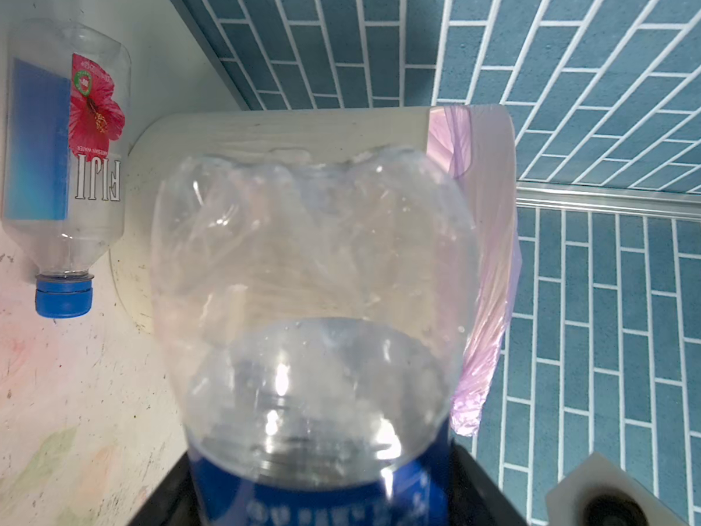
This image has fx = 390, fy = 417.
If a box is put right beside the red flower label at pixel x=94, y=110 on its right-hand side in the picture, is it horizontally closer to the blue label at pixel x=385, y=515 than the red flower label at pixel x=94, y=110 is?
Yes

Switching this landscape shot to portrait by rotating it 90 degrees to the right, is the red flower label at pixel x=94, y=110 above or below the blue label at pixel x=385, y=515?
Above

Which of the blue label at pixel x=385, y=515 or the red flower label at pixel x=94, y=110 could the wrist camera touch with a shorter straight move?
The blue label

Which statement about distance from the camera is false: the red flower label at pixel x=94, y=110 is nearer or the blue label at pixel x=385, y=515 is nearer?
The red flower label is nearer

